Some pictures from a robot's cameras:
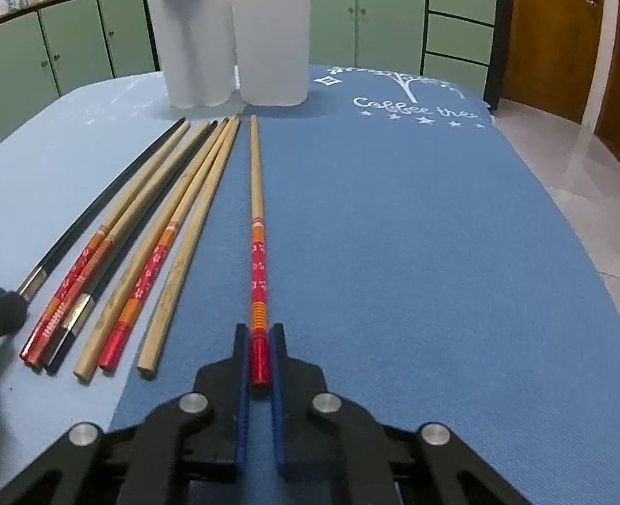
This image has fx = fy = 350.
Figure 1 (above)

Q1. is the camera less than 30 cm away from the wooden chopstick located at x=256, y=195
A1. yes

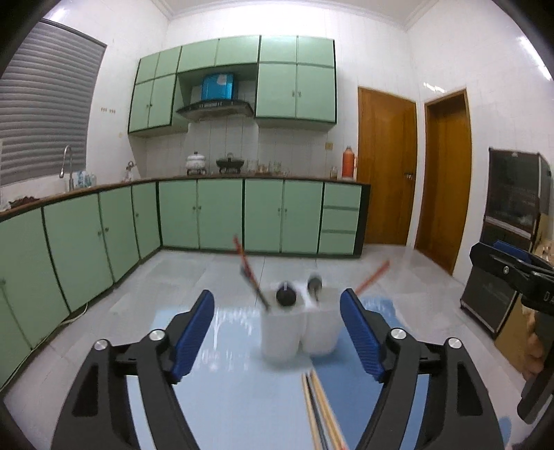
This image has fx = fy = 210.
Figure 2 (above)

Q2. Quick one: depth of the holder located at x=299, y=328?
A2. 31.7 cm

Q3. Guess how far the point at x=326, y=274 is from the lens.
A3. 175.7 cm

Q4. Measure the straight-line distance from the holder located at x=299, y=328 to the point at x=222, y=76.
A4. 245.7 cm

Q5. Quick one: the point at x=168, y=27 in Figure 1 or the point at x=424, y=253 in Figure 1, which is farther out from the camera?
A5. the point at x=168, y=27 in Figure 1

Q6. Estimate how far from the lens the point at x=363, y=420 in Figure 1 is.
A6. 7.5 cm

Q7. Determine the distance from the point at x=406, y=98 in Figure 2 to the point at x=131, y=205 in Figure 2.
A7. 338.8 cm

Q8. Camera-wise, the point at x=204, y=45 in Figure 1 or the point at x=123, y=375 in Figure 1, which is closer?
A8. the point at x=123, y=375 in Figure 1

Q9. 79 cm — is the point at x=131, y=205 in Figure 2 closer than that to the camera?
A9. no

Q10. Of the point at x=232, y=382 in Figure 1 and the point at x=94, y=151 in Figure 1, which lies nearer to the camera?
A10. the point at x=232, y=382 in Figure 1

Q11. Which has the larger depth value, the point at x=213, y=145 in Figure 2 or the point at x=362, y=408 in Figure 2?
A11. the point at x=213, y=145 in Figure 2

